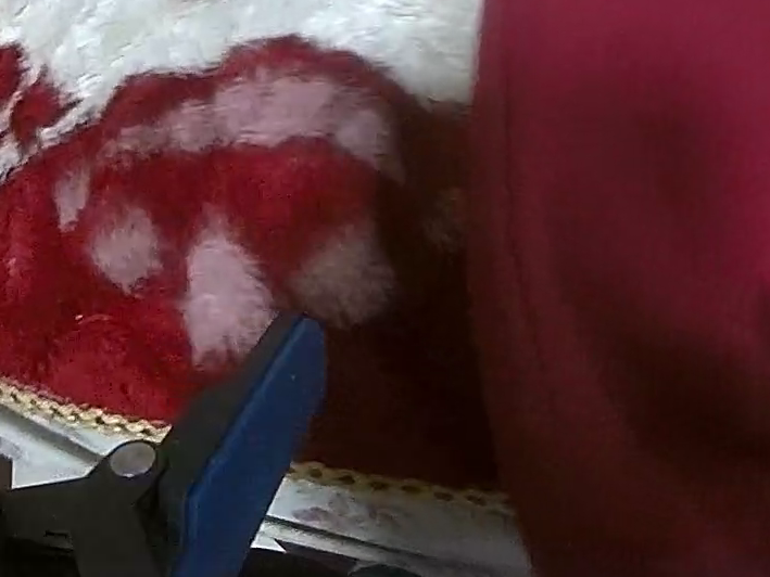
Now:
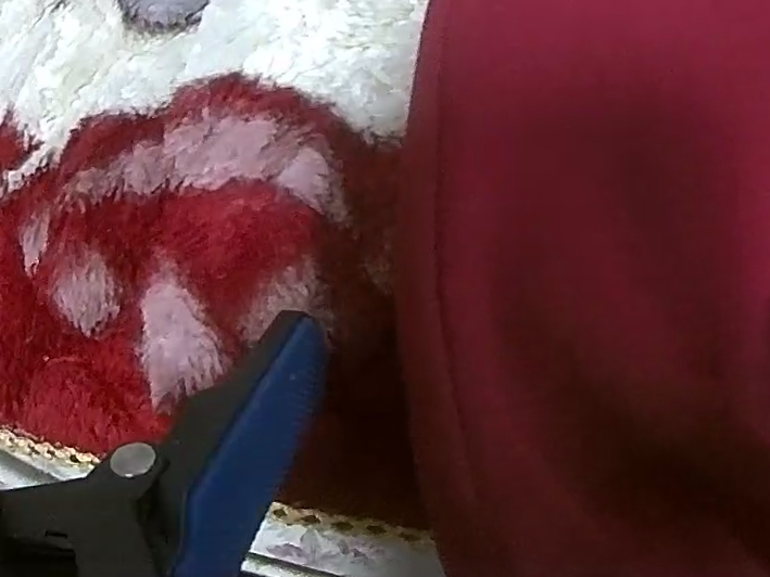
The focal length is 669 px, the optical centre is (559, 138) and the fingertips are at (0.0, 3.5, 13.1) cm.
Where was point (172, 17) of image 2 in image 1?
out of view
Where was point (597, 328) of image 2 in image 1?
[649, 292]
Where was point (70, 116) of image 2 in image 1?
[111, 74]
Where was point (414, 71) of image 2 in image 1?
[474, 41]
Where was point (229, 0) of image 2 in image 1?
out of view
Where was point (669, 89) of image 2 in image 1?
[711, 72]
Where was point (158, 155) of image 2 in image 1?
[208, 114]
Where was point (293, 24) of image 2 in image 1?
out of view
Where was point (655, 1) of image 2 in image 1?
out of view
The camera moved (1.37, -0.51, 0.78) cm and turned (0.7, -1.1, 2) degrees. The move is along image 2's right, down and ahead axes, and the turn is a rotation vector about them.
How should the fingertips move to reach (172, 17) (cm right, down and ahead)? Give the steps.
Same point in image 1: out of view, so can't triangulate
Estimated depth ≈ 15.5 cm
Right of the camera ≈ -10.3 cm
Down from the camera ≈ -3.2 cm
Offset = (right, down, depth) - fingertips = (-10.3, -3.2, 15.5) - (0.0, 3.5, 13.1) = (-10.3, -6.7, 2.4) cm
Would the fingertips close on that exact spot? no
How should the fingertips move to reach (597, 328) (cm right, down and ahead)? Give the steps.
Same point in image 1: (649, 292)
Lens distortion: small
Corrected for the turn = (649, 292) rotated by (-0.7, 1.1, -2) degrees = (668, 298)
Shift in x = 668 - 597 = 71 px
Pixels from centre = 668 - 559 = 109 px
Depth = (focal length · move right - pixels from centre · move ahead) / shift = (669 · 1.37 - 109 · 0.78) / 71 = (916.53 - 85.02) / 71 = 831.51 / 71 = 11.7 cm
Right of the camera = (x - centre x) · depth / focal length = (597 - 559) · 11.7 / 669 = 0.7 cm
Down from the camera = (y - centre y) · depth / focal length = (328 - 138) · 11.7 / 669 = 3.3 cm
Offset = (right, down, depth) - fingertips = (0.7, 3.3, 11.7) - (0.0, 3.5, 13.1) = (0.7, -0.2, -1.4) cm
Would the fingertips close on that exact spot? yes
